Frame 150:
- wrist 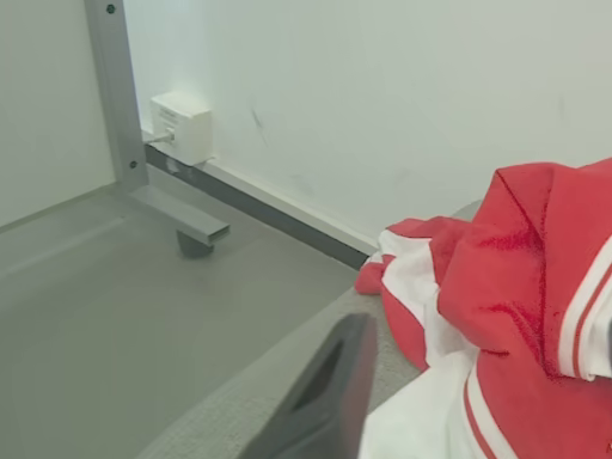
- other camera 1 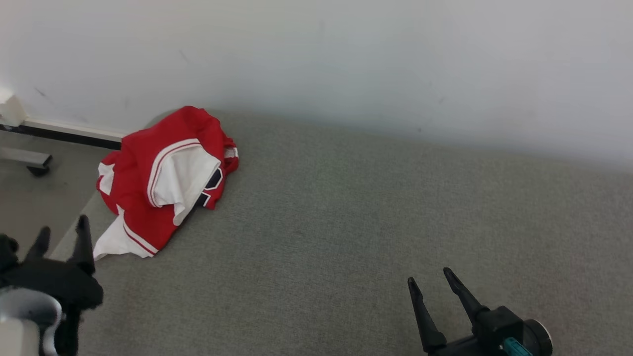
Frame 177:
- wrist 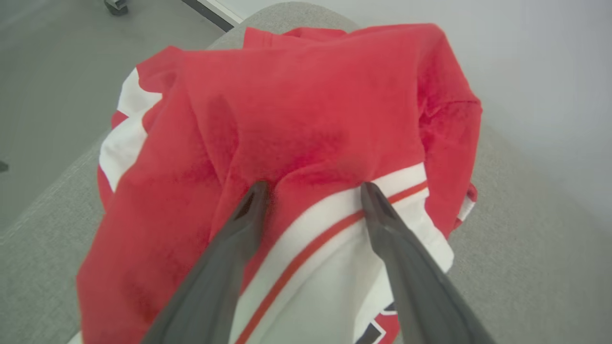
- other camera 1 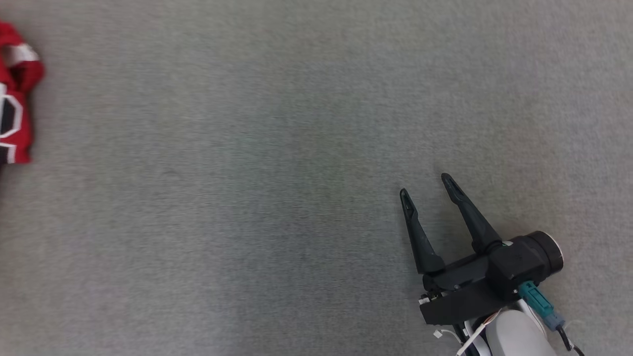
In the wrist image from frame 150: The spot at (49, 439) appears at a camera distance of 66.7 centimetres.
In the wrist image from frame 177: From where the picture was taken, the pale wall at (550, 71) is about 29.3 centimetres away.
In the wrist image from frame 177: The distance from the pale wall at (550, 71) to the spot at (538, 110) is 6.4 centimetres.
